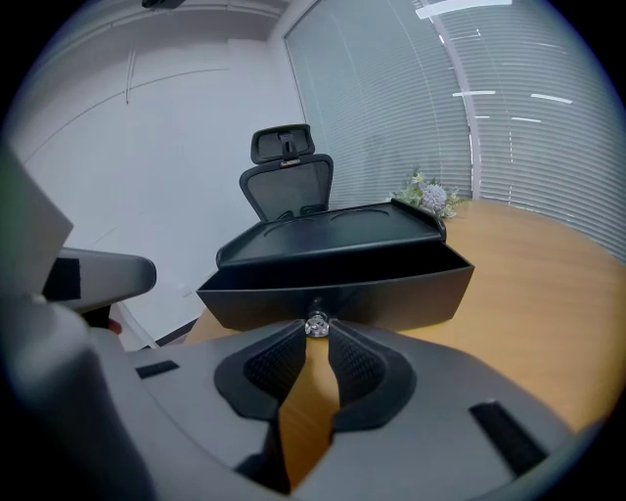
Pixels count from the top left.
Locate a black box with one point. Not visible? Then just say "unknown". Answer: x=333, y=232
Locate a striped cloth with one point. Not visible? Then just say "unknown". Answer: unknown
